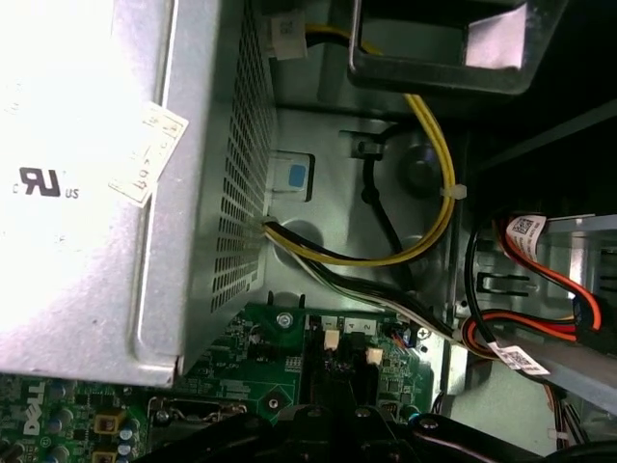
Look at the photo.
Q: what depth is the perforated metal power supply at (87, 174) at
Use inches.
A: Roughly 2.3 inches from the viewpoint.
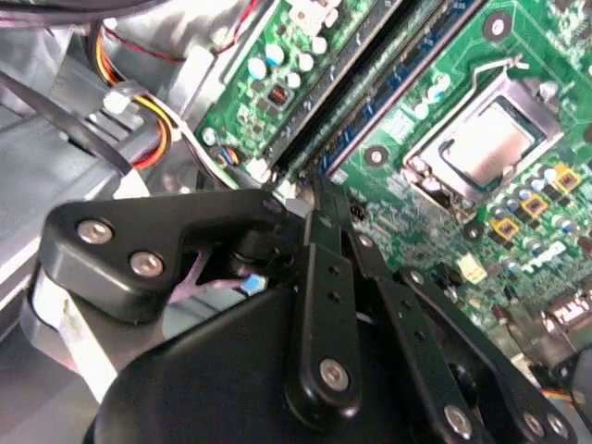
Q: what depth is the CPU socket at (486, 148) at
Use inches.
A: Roughly 6.9 inches from the viewpoint.
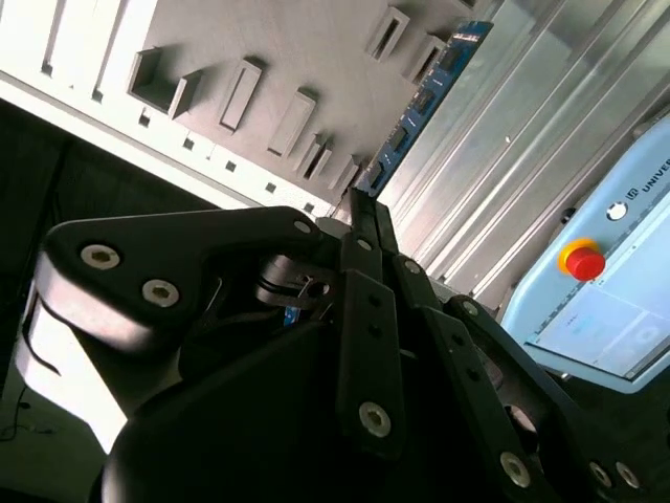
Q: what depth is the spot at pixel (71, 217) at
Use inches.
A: Roughly 47.9 inches from the viewpoint.
